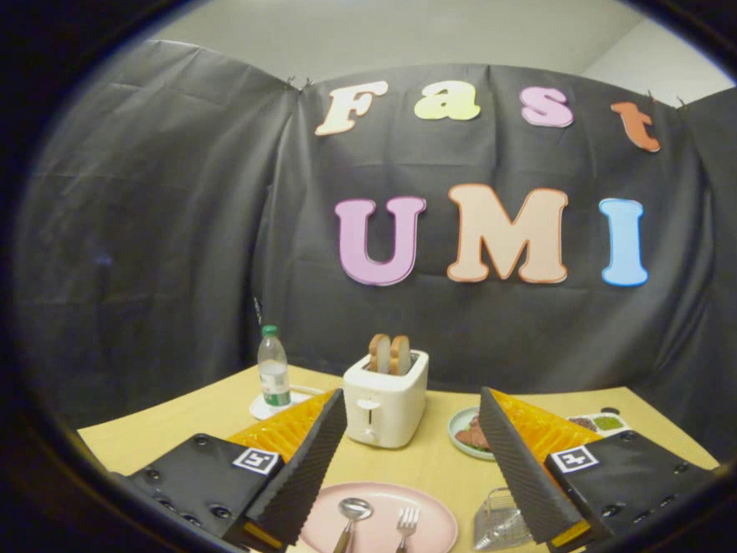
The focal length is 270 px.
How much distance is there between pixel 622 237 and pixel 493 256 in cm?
42.5

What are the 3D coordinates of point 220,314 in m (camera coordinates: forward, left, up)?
(0.919, 0.565, -0.155)

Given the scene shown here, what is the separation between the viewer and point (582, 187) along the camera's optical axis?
593 mm

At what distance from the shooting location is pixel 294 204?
970 millimetres

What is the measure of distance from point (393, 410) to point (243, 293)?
0.804m

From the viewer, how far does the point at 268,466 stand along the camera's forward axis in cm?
6.1

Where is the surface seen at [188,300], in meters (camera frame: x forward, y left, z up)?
(0.835, 0.666, -0.089)

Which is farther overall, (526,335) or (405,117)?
(405,117)

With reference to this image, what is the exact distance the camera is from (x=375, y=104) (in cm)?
87.0

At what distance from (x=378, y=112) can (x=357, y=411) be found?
3.499ft

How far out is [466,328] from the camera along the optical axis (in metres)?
0.720

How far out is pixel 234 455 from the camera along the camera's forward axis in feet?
0.209

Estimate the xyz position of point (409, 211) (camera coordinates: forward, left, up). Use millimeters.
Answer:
(794, -116, 224)

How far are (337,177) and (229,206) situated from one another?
435 mm

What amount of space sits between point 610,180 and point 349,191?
0.861m

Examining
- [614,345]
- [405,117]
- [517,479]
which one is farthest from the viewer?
[405,117]

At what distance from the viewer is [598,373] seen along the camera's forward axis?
54.8 cm

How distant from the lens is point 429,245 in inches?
30.33

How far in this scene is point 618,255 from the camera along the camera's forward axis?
54.3 cm

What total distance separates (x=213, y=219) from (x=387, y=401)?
0.914m

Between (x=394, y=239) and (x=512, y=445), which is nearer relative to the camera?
(x=512, y=445)

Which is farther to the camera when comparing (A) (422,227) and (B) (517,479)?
(A) (422,227)

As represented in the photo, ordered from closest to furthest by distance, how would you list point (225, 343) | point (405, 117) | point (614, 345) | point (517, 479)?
point (517, 479), point (614, 345), point (405, 117), point (225, 343)
